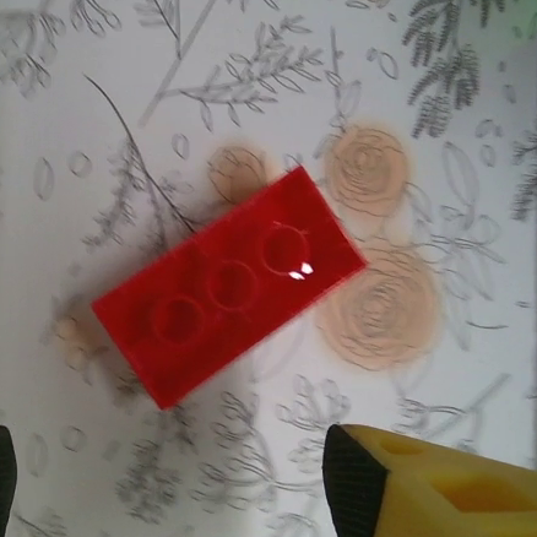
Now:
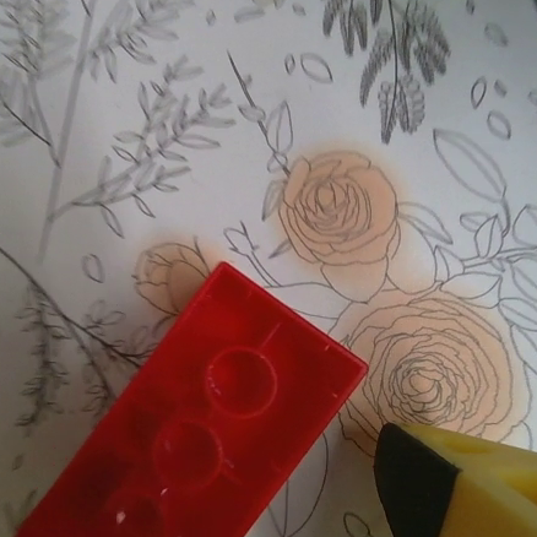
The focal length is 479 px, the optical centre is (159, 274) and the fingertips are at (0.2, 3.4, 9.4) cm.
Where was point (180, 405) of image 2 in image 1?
[235, 252]
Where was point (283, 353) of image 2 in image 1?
[317, 240]
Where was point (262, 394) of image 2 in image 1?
[292, 263]
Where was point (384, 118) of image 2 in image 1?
[419, 120]
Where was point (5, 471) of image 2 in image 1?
[65, 274]
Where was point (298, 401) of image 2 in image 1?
[316, 273]
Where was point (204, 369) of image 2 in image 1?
[260, 233]
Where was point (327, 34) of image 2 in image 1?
[405, 44]
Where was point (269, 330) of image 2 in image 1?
[313, 222]
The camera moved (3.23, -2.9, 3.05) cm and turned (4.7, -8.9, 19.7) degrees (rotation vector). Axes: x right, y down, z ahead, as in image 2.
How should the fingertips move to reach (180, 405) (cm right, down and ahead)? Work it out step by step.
Match in image 1: (235, 252)
Lens distortion: small
Corrected for the turn = (235, 252) rotated by (-4.7, 8.9, -19.7) degrees = (306, 252)
Shift in y = 252 - 405 = -153 px
Pixels from centre = 252 - 274 = -22 px
Depth = (focal length × move down - pixels from centre × move ahead) / shift = (479 × (-2.9) - (-22) × 3.05) / (-153) = (-1389.1 - (-67.1)) / (-153) = -1322 / (-153) = 8.6 cm
Right of the camera = (x - centre x) × depth / focal length = (180 - 159) × 8.6 / 479 = 0.4 cm
Down from the camera = (y - centre y) × depth / focal length = (405 - 274) × 8.6 / 479 = 2.4 cm
From the fingertips = (right, down, depth) - fingertips = (0.4, 2.4, 8.6) - (0.2, 3.4, 9.4) = (0.2, -1.0, -0.8) cm
Between the fingers? maybe
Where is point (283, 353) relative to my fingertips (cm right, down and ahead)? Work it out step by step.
Match in image 1: (317, 240)
Lens distortion: small
Corrected for the turn = (317, 240) rotated by (-4.7, 8.9, -19.7) degrees = (386, 210)
Shift in y = 210 - 353 = -143 px
Pixels from centre = 210 - 274 = -64 px
Depth = (focal length × move down - pixels from centre × move ahead) / shift = (479 × (-2.9) - (-64) × 3.05) / (-143) = (-1389.1 - (-195.2)) / (-143) = -1193.9 / (-143) = 8.3 cm
Right of the camera = (x - centre x) × depth / focal length = (283 - 159) × 8.3 / 479 = 2.1 cm
Down from the camera = (y - centre y) × depth / focal length = (353 - 274) × 8.3 / 479 = 1.4 cm
From the fingertips = (right, down, depth) - fingertips = (2.1, 1.4, 8.3) - (0.2, 3.4, 9.4) = (1.9, -2.0, -1.1) cm
Between the fingers? no
